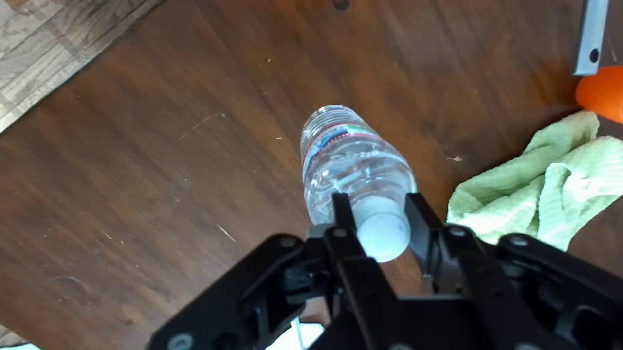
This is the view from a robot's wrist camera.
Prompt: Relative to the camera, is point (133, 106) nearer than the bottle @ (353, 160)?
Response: No

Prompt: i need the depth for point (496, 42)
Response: About 0.467m

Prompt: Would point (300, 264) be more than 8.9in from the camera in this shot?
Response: No

